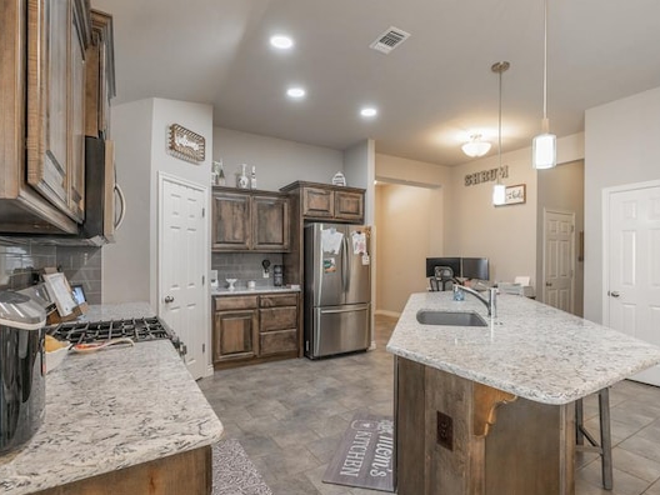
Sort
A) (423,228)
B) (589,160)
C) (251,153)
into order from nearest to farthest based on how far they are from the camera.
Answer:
1. (589,160)
2. (251,153)
3. (423,228)

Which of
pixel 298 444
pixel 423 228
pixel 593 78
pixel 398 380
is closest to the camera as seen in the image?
pixel 398 380

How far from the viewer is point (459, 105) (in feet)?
12.5

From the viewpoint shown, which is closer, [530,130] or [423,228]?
[530,130]

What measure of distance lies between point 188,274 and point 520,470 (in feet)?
10.5

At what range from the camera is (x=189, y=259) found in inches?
144

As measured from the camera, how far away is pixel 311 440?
2551 millimetres

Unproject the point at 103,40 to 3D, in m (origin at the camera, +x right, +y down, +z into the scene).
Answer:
(-0.97, -0.89, 1.56)

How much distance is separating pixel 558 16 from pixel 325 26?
5.30ft

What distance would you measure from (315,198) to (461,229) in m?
2.99

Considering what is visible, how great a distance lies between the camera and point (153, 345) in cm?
165

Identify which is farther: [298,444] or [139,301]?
[139,301]

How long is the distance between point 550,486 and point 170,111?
3.97 metres

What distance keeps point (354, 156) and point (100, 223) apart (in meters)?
4.32

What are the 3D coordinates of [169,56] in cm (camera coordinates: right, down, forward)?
(-120, -144, 273)

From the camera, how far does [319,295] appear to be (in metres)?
4.47

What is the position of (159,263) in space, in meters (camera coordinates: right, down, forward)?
(-1.55, 0.14, 3.32)

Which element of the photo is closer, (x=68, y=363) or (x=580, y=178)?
(x=68, y=363)

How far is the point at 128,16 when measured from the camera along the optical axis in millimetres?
2247

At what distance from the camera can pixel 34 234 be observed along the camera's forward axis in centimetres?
170

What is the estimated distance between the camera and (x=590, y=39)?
2621 millimetres

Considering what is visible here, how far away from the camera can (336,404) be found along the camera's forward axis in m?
3.15

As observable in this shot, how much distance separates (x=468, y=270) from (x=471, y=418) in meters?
4.61
